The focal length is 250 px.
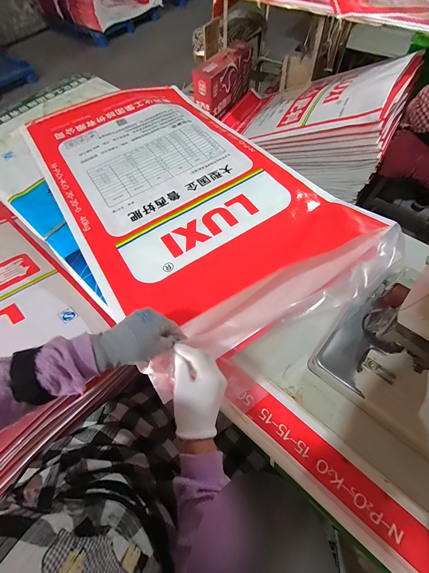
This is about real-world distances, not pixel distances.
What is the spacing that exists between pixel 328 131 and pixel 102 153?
853 millimetres

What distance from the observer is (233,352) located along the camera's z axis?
1.432ft

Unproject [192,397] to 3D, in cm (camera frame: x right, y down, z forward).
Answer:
(-3.0, 15.2, 33.9)

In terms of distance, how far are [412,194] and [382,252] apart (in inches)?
50.86

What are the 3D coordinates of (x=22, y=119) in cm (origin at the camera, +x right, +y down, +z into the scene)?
(-59.5, -51.8, 76.6)

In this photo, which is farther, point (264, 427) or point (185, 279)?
point (185, 279)

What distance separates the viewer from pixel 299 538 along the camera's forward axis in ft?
2.226

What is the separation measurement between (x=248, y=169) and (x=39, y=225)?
532mm

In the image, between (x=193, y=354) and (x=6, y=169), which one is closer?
(x=193, y=354)

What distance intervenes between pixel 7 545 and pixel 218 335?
0.316 metres

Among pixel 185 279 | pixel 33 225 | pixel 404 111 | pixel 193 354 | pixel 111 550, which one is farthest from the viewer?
pixel 404 111

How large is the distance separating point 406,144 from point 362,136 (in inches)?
7.03

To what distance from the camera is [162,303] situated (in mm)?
489

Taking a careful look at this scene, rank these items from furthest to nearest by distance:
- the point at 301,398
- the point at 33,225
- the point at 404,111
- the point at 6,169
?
the point at 404,111
the point at 6,169
the point at 33,225
the point at 301,398

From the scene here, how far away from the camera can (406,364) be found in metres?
0.375

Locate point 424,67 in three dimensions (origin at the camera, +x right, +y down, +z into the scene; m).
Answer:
(0.857, -0.892, 1.008)

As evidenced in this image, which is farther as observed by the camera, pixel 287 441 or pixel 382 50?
pixel 382 50

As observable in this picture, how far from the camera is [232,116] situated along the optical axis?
1428 millimetres

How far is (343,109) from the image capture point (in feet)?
3.130

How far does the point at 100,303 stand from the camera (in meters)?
0.476

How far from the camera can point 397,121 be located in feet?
3.300

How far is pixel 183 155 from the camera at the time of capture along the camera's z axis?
0.678 meters

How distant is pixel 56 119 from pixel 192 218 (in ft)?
1.977
